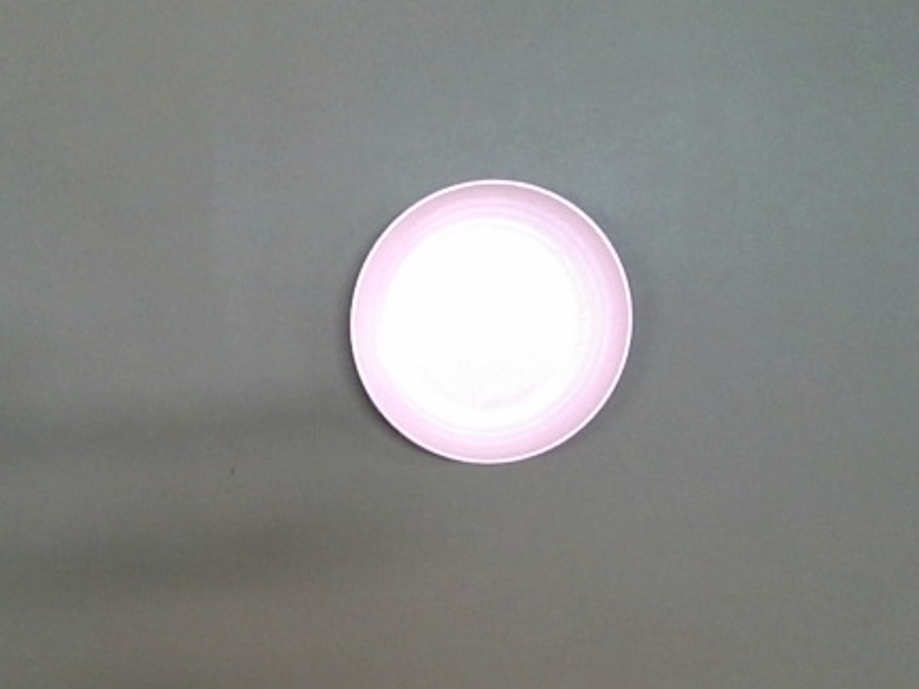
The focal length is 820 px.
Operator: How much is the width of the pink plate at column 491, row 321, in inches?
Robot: Approx. 8 in.
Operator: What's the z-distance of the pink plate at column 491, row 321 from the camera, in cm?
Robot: Approx. 59 cm.
